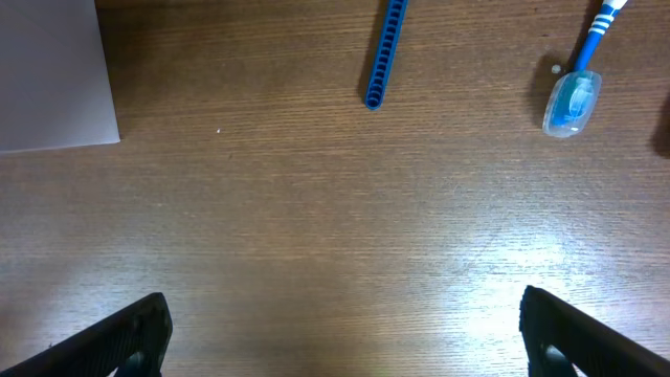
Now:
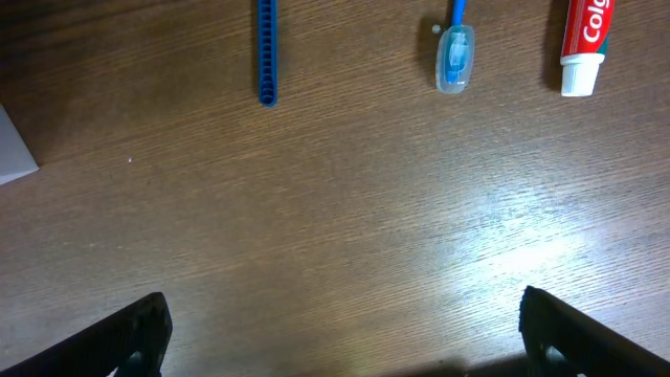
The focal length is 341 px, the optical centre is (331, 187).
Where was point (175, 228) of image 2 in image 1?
[244, 207]
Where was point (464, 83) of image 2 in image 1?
[576, 130]
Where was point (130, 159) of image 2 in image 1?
[219, 130]
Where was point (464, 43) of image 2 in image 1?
[588, 90]
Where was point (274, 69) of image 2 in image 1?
[387, 74]
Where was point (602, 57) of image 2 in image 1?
out of view
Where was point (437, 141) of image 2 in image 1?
[526, 180]
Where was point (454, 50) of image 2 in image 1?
[577, 95]
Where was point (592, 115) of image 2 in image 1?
out of view
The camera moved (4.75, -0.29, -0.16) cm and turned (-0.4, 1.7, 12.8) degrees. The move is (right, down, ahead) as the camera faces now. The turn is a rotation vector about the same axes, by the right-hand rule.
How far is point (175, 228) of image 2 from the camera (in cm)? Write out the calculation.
In image 1: (244, 207)
Lens distortion: small
With the camera's turn undone = (244, 207) rotated by (0.4, -1.7, -12.8) degrees = (240, 225)
Shift in x = 240 - 175 = 65 px
Pixels from centre = 240 - 331 = -91 px
Depth = (focal length · move right - pixels from centre · move ahead) / shift = (341 · 4.75 - (-91) · (-0.16)) / 65 = (1619.75 - 14.56) / 65 = 1605.19 / 65 = 24.7 cm
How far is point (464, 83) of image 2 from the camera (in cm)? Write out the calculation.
In image 1: (576, 130)
Lens distortion: small
With the camera's turn undone = (576, 130) rotated by (0.4, -1.7, -12.8) degrees = (543, 78)
Shift in x = 543 - 464 = 79 px
Pixels from centre = 543 - 331 = 212 px
Depth = (focal length · move right - pixels from centre · move ahead) / shift = (341 · 4.75 - 212 · (-0.16)) / 79 = (1619.75 - (-33.92)) / 79 = 1653.67 / 79 = 20.9 cm
